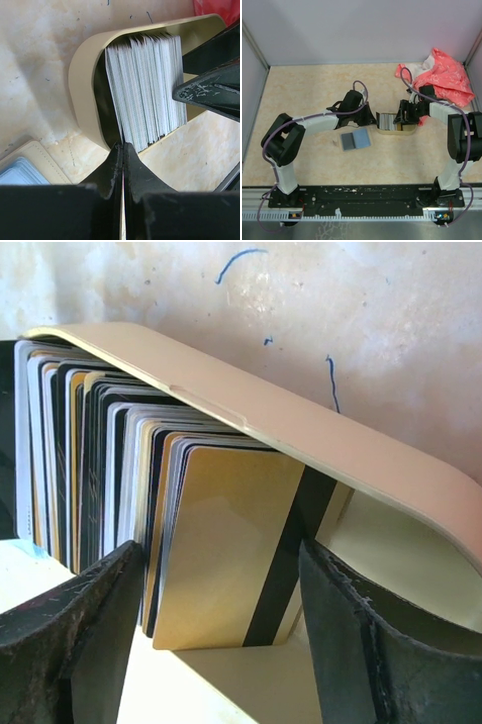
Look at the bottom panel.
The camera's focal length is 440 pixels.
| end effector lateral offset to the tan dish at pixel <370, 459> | right: 4.0 centimetres |
